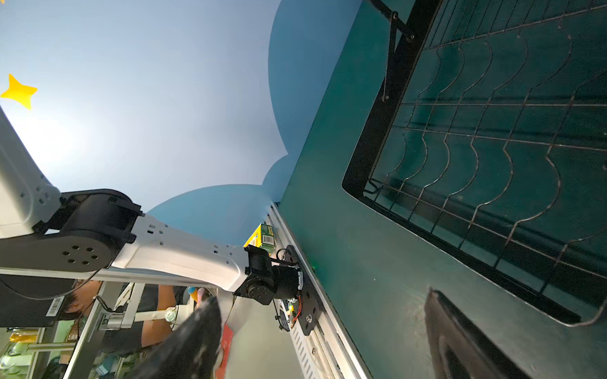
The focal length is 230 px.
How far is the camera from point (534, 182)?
22.1 centimetres

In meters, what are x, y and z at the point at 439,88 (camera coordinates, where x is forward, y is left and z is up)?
(0.343, -0.214, 0.149)

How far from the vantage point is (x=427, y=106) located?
35.4cm

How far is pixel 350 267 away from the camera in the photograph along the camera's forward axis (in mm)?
424

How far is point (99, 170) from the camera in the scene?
61.4cm

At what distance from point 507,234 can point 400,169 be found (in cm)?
16.6

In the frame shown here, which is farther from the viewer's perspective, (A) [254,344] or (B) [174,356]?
(A) [254,344]

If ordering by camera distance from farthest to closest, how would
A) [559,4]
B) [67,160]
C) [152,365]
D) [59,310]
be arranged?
1. [59,310]
2. [67,160]
3. [559,4]
4. [152,365]

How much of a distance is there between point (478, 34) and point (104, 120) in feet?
2.55

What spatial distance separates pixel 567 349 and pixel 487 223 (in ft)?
0.36

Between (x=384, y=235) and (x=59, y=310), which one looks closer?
(x=384, y=235)

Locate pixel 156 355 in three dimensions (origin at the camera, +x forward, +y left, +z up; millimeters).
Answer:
(70, 40, -43)

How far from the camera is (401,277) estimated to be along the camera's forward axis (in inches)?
13.04

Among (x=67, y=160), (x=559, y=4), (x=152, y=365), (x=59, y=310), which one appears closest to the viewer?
(x=152, y=365)

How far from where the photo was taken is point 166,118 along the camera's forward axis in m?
0.62

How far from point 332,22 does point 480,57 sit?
48.4 cm

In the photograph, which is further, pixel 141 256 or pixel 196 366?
pixel 141 256

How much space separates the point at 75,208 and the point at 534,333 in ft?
1.68

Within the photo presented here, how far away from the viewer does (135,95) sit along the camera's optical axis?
0.58 meters

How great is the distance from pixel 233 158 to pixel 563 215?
68.7cm

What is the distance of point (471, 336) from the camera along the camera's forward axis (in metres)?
0.07

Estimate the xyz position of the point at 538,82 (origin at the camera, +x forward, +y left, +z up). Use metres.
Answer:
(0.230, -0.256, 0.108)

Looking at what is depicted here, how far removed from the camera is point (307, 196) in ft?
2.04
